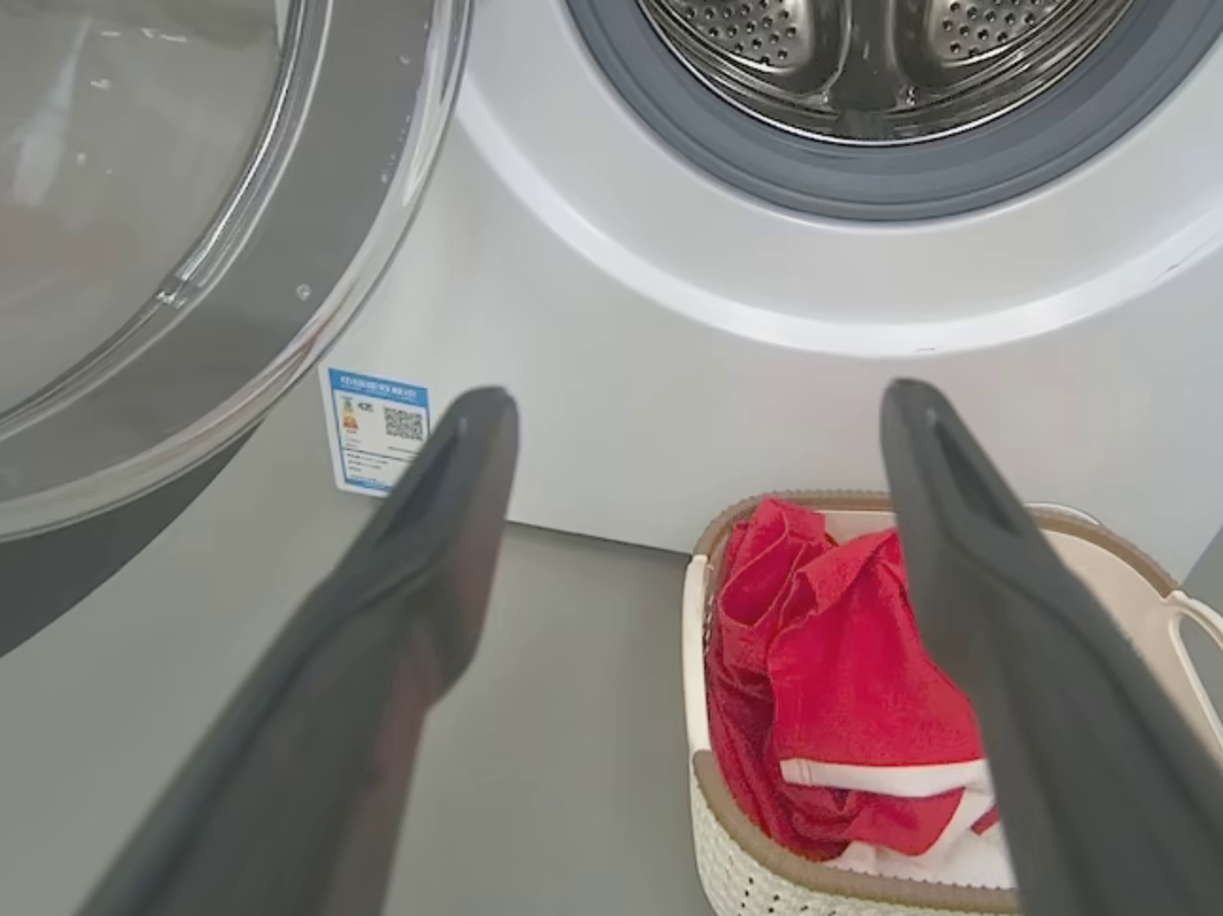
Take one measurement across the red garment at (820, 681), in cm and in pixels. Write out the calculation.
True size ≈ 19.2 cm
Endpoints: (751, 517), (891, 848)
Size in the image = √((891 − 751)² + (848 − 517)²) = 359 px
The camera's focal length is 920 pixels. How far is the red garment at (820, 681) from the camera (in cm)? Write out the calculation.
Depth = focal length × true size ÷ size in the image = 920 × 19.2 ÷ 359 = 49.2 cm
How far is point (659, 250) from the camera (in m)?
0.568
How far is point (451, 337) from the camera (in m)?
0.606
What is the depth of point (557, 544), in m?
0.727
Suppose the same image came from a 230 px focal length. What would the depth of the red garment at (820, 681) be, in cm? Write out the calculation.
Depth = focal length × true size ÷ size in the image = 230 × 19.2 ÷ 359 = 12.3 cm
